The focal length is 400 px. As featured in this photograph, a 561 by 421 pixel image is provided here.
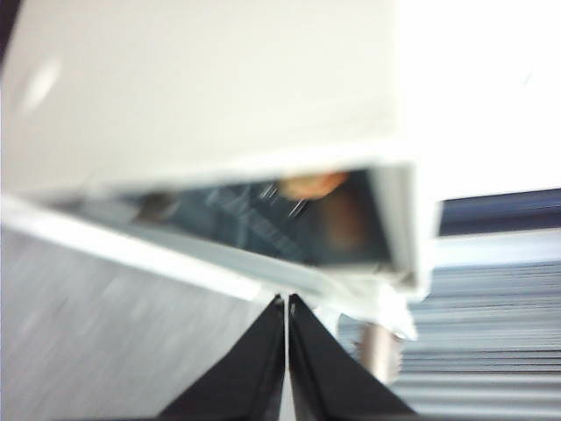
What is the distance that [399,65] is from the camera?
4.51 inches

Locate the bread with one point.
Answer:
(315,184)

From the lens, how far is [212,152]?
127mm

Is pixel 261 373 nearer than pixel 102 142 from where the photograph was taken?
Yes

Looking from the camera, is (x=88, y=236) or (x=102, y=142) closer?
(x=102, y=142)

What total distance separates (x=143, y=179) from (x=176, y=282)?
0.745 feet

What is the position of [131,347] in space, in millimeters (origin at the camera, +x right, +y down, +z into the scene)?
(-111, 98, 286)

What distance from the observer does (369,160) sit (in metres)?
0.118

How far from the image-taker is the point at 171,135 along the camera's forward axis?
0.134 m

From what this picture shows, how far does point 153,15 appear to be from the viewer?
15.5cm

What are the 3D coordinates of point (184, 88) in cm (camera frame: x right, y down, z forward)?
(-3.5, -4.2, 13.8)

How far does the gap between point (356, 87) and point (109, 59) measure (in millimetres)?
100

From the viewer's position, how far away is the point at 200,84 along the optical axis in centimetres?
13.6

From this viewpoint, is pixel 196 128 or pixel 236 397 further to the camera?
pixel 196 128

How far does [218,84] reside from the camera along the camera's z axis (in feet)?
0.437

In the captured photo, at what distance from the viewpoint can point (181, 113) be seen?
0.443 feet

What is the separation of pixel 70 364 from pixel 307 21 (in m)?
0.228

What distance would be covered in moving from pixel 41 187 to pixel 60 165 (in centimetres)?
1.2
